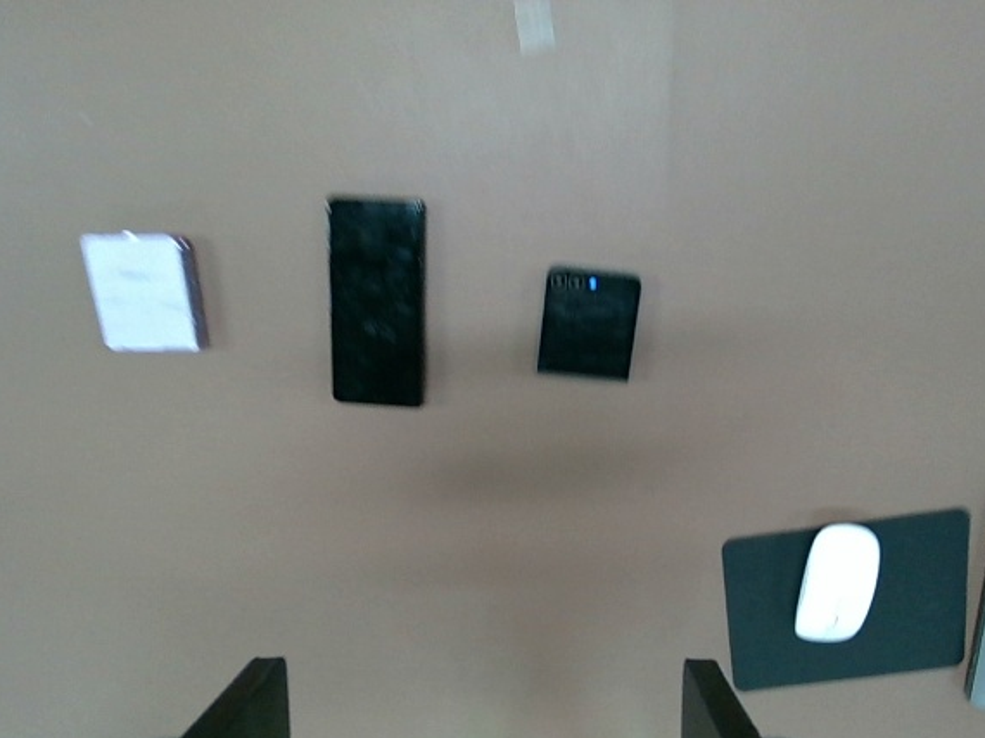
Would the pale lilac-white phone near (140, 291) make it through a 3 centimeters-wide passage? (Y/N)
N

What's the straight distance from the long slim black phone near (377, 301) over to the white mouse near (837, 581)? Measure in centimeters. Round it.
I get 44 centimeters.

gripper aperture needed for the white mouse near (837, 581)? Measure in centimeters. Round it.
That'd be about 6 centimeters.

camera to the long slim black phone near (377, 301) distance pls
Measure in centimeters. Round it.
Estimated at 50 centimeters.

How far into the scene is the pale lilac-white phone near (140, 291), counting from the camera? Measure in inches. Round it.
Maybe 20 inches.

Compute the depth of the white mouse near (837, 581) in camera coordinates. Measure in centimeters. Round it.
I'd estimate 56 centimeters.

